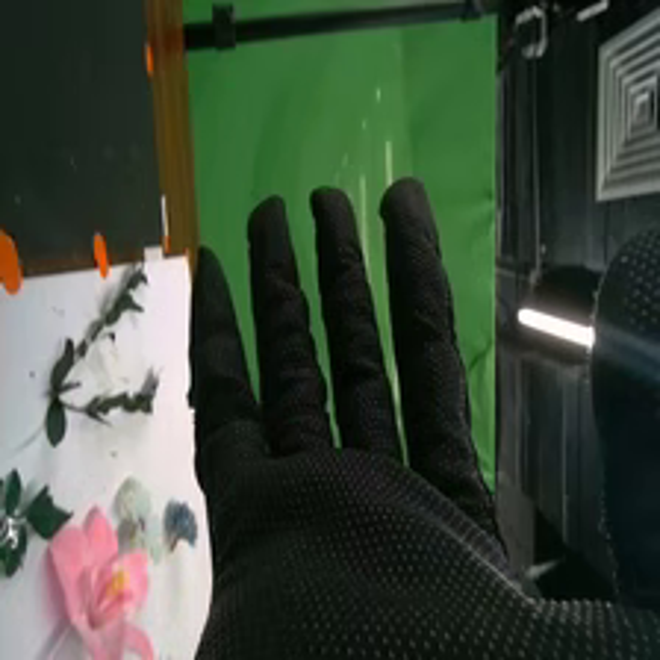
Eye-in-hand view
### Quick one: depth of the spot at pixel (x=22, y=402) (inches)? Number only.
7.5

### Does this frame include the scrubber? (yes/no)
No

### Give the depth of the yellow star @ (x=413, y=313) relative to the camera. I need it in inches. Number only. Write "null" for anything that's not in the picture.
null

